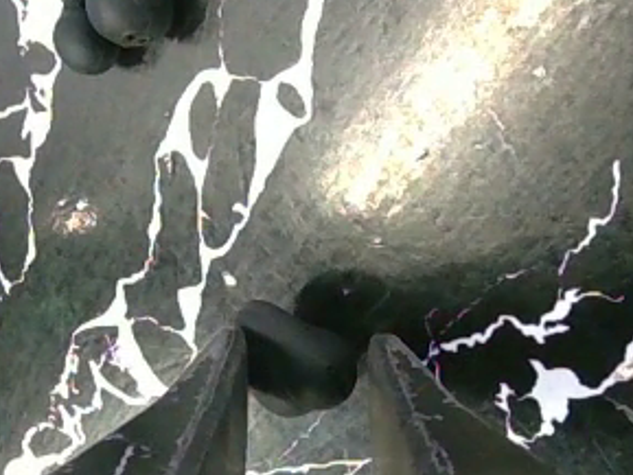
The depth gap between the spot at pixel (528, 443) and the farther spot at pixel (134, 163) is 1.2 inches.
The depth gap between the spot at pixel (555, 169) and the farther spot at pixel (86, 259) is 2.1 inches.
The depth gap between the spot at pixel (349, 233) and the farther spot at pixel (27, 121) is 1.3 inches.
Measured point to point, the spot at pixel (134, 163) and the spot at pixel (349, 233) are 1.9 inches apart.
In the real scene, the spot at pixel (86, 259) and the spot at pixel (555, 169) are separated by 4.0 inches, point to point.
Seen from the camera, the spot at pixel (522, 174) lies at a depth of 5.3 inches.
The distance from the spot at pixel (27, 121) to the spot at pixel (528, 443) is 4.8 inches.
